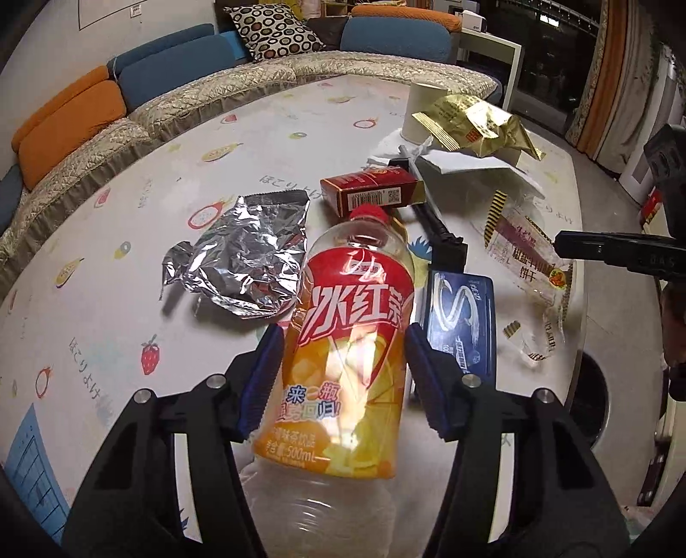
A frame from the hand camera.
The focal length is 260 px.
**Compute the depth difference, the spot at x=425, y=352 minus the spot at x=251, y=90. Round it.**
-84 centimeters.

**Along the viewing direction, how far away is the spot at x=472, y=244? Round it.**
23 centimeters.

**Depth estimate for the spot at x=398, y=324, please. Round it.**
11 centimeters.

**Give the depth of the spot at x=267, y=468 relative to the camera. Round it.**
12 centimeters.

